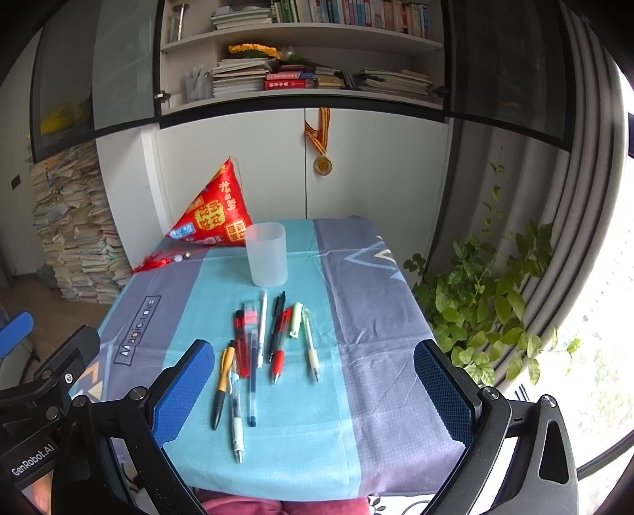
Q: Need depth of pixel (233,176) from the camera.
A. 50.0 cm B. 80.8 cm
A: A
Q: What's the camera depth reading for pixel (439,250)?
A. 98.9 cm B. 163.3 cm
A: A
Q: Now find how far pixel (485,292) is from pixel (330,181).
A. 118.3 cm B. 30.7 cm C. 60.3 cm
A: C
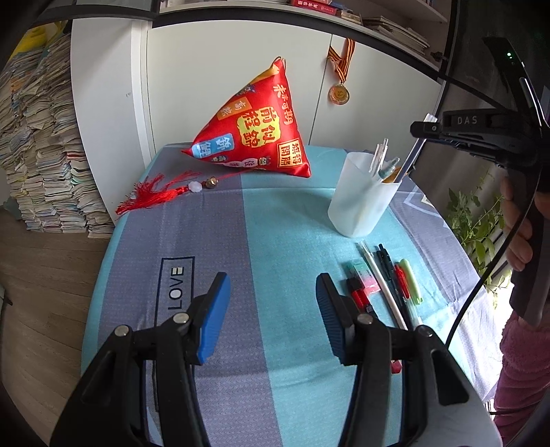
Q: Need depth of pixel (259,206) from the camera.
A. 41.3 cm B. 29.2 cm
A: B
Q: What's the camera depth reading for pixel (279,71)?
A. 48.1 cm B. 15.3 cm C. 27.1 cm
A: C
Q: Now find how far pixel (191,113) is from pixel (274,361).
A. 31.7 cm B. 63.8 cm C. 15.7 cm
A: B
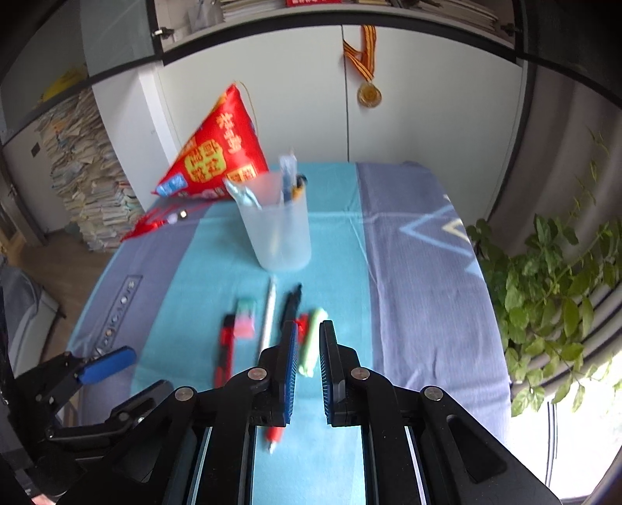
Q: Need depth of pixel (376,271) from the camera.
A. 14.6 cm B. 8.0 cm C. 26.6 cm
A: C
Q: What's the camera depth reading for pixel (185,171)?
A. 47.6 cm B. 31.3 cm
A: B
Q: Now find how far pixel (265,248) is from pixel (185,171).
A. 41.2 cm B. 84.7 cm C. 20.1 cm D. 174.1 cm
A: C
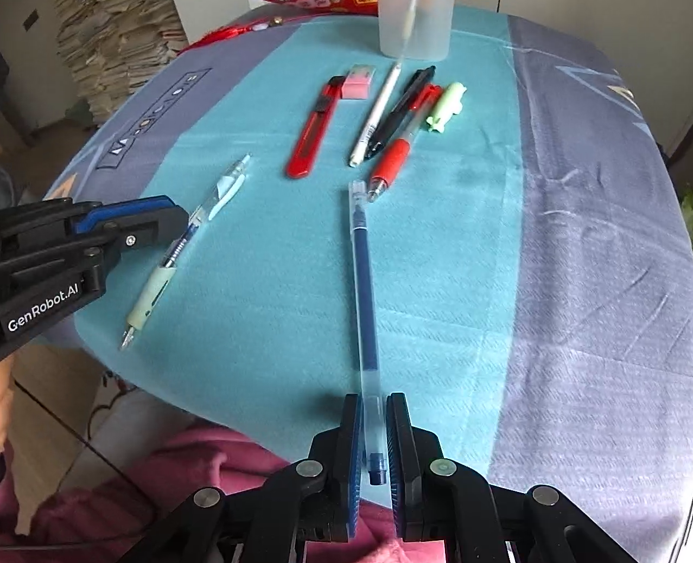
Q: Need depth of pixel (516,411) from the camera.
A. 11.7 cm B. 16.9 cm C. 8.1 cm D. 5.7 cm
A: A
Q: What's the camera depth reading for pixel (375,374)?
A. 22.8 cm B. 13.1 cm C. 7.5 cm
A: B
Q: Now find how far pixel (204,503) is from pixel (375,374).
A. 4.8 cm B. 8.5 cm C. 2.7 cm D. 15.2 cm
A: B
